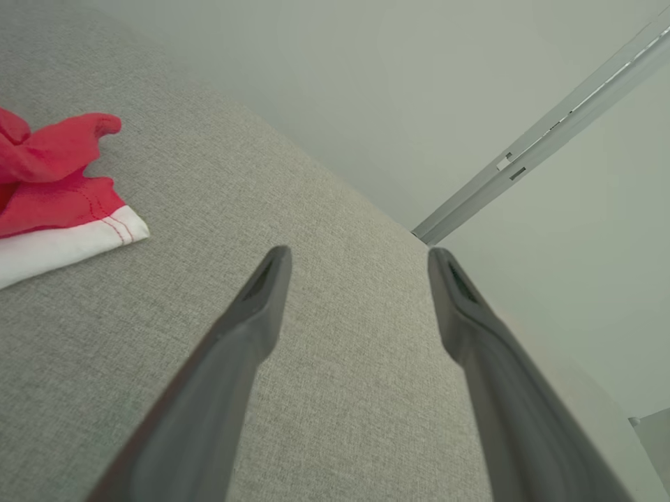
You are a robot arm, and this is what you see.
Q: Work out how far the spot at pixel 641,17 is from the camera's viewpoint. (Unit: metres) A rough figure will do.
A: Approx. 0.48 metres
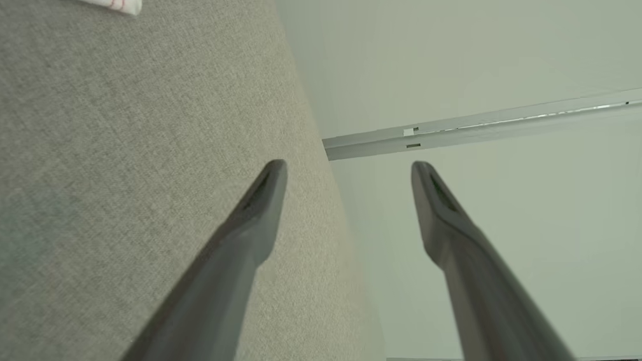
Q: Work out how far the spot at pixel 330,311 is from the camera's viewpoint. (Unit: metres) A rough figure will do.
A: Approx. 0.38 metres
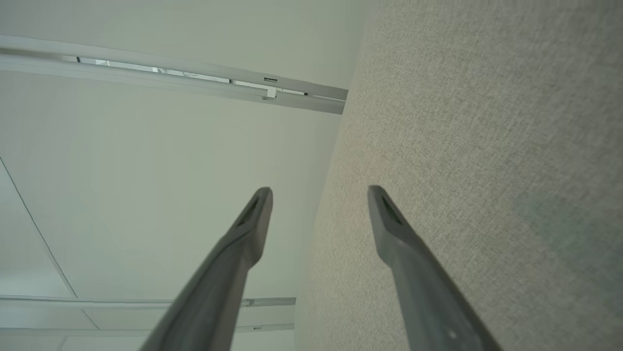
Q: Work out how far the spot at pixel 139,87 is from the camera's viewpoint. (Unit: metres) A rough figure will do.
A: Approx. 0.60 metres
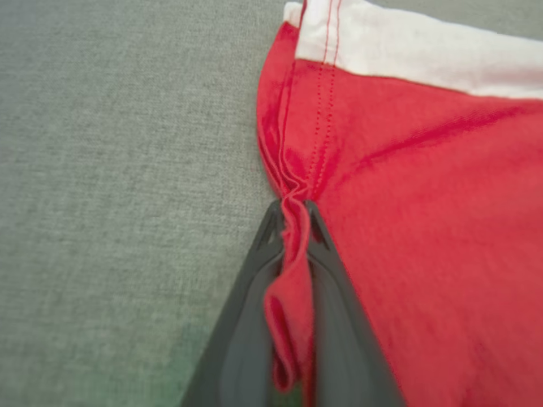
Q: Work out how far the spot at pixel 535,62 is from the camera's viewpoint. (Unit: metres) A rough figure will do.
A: Approx. 0.10 metres
